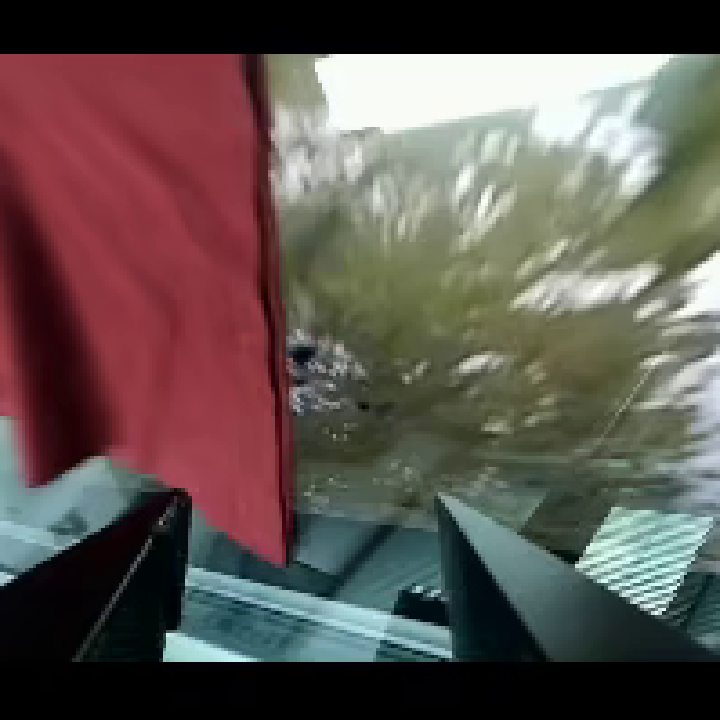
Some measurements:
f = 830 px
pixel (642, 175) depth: 14.9 centimeters
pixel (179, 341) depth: 25.5 centimeters
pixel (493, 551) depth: 13.3 centimeters
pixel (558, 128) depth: 15.2 centimeters
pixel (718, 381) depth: 16.1 centimeters
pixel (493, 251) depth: 17.3 centimeters
